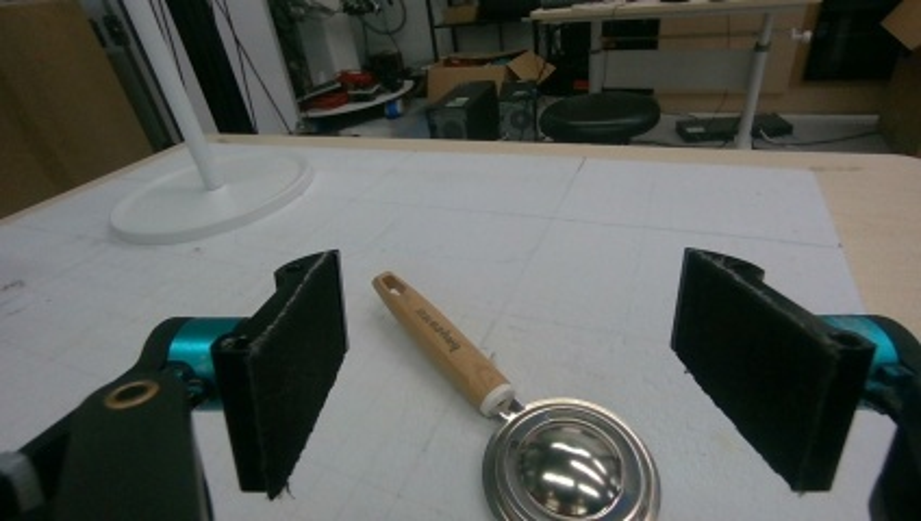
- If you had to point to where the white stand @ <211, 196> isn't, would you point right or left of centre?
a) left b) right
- b
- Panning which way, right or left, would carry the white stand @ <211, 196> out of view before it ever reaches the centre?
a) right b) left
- a
